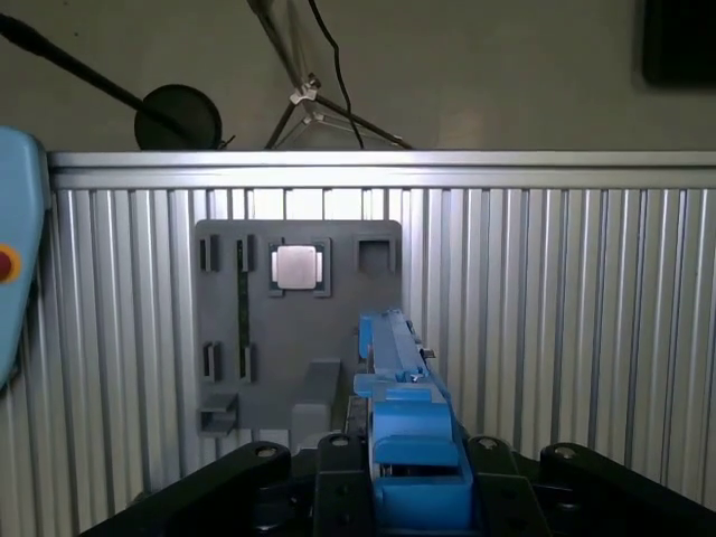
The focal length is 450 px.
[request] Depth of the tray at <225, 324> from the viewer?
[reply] 440 millimetres or so.
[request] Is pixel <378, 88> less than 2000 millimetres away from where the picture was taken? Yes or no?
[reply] yes
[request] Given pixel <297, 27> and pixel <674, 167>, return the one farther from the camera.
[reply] Pixel <297, 27> is more distant.
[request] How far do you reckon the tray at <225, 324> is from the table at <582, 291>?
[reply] Straight line: 362 millimetres.
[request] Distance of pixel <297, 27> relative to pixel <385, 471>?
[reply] I'd say 1338 millimetres.
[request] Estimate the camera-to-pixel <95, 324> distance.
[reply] I'd estimate 448 millimetres.
